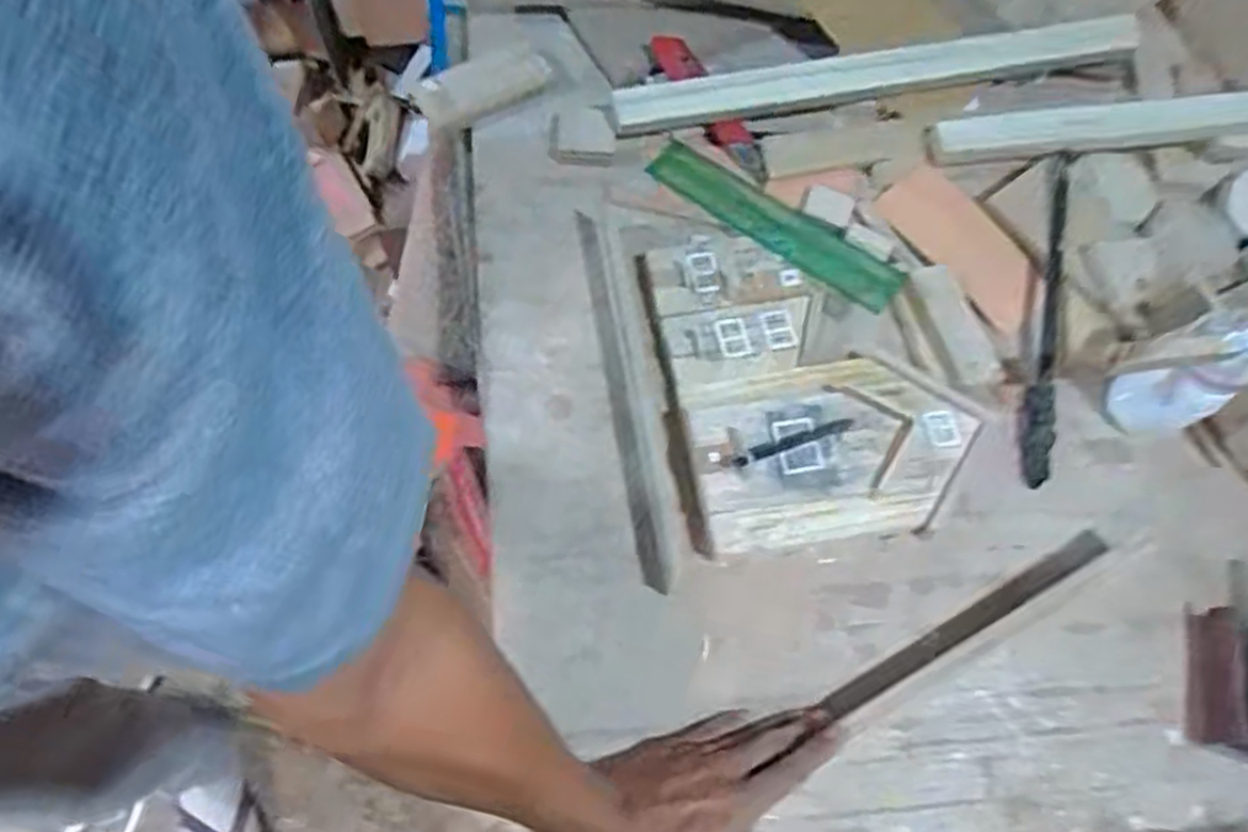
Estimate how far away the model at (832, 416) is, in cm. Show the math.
Edge pixels: (663, 419), (984, 419)
Real span ≈ 25.8 cm
Span in the image = 984 - 663 = 321 px
Focal length ≈ 810 px
Distance = focal length × real span / span in the image = 810 × 25.8 / 321 = 65.1 cm
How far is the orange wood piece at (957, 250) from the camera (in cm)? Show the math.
Edge pixels: (894, 179), (1030, 311)
Real span ≈ 16.8 cm
Span in the image = √((1030 - 894)² + (311 - 179)²) = 190 px
Distance = focal length × real span / span in the image = 810 × 16.8 / 190 = 71.6 cm
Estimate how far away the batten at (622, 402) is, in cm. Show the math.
Edge pixels: (596, 215), (668, 593)
Real span ≈ 31.6 cm
Span in the image = √((668 - 596)² + (593 - 215)²) = 385 px
Distance = focal length × real span / span in the image = 810 × 31.6 / 385 = 66.5 cm
